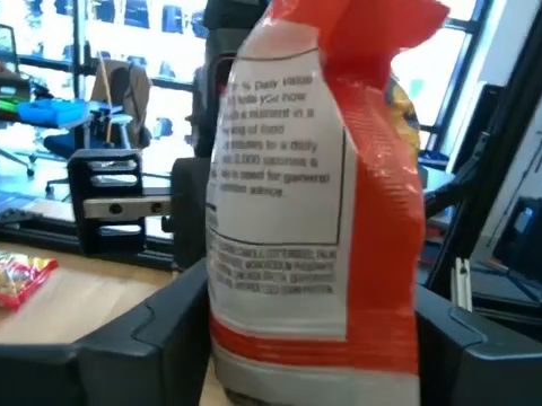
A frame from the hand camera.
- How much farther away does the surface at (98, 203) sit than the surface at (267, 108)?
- 111 mm
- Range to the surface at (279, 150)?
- 67 mm
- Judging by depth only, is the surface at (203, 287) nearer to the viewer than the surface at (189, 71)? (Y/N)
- Y
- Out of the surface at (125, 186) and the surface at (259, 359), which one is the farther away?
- the surface at (125, 186)
